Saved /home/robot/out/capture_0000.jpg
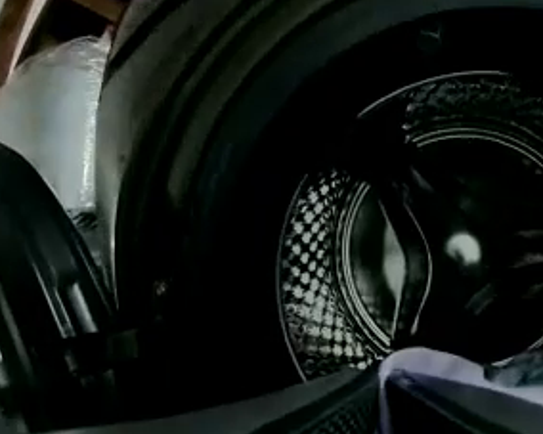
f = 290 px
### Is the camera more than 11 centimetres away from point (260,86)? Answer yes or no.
Yes.

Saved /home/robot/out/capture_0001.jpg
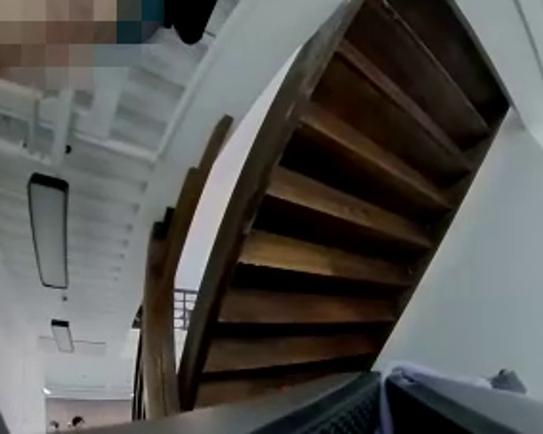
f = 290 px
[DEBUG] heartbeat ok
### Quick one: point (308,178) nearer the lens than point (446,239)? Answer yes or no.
Yes.

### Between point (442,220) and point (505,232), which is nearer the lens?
Between point (505,232) and point (442,220), the one closer to the camera is point (505,232).

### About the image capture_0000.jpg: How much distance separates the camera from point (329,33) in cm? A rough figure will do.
The scene depth at point (329,33) is 14 centimetres.

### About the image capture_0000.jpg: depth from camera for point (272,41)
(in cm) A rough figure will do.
The depth of point (272,41) is 16 centimetres.

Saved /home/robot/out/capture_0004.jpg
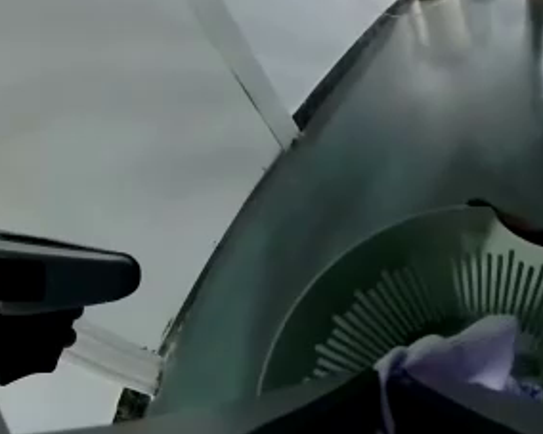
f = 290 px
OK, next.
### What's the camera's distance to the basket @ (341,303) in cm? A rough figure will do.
The basket @ (341,303) has a depth from the camera of 32 centimetres.

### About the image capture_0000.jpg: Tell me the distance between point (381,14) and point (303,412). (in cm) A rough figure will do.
The straight-line distance between point (381,14) and point (303,412) is 17 centimetres.

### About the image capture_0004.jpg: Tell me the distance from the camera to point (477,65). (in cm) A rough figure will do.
Point (477,65) lies at roughly 93 centimetres from the camera.

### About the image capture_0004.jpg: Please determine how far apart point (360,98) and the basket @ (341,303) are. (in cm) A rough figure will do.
The 3D distance between point (360,98) and the basket @ (341,303) comes to 115 centimetres.

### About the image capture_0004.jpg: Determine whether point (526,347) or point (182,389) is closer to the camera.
Checking point (526,347) against point (182,389), the one with less depth is point (526,347).

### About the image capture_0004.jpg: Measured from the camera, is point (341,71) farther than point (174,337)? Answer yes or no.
Yes.

